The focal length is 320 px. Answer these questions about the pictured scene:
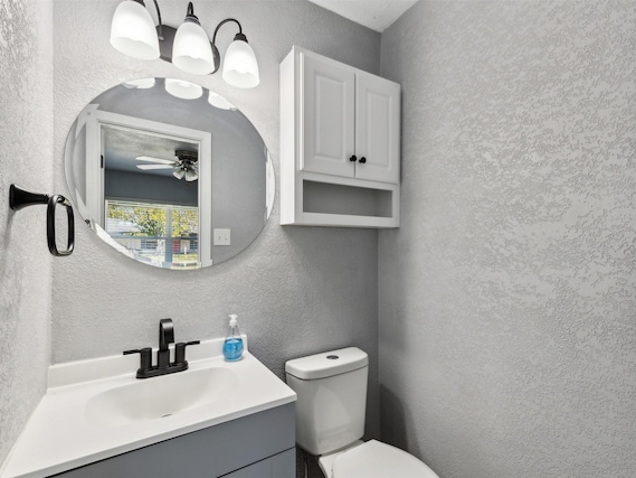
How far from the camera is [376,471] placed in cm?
118

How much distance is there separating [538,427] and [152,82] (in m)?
1.81

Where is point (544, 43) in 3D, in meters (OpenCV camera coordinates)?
(0.74, -0.64, 1.03)

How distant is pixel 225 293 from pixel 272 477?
658 mm

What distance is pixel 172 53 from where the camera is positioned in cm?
121

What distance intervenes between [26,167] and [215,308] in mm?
742

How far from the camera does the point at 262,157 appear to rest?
1400 millimetres

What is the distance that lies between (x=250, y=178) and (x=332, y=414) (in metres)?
1.06

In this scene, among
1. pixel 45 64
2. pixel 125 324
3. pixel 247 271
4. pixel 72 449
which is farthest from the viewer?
pixel 247 271

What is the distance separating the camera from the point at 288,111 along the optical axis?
137cm

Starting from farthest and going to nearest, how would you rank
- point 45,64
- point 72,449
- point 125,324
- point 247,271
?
point 247,271, point 125,324, point 45,64, point 72,449

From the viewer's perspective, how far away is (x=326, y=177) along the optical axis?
1.39m

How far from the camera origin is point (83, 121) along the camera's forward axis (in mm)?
1113

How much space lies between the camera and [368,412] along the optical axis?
1.68 meters

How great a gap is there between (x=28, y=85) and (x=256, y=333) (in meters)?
1.08

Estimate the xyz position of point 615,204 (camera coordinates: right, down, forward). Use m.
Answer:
(0.84, -0.10, 0.88)

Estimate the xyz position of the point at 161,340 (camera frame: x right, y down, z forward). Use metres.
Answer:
(-0.55, 0.36, 1.14)

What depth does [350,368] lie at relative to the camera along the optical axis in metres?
1.41

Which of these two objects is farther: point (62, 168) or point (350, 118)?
point (350, 118)

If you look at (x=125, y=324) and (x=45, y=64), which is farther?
(x=125, y=324)

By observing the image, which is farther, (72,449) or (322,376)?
(322,376)

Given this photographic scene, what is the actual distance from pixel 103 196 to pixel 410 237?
127 centimetres

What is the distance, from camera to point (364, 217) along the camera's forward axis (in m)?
1.49
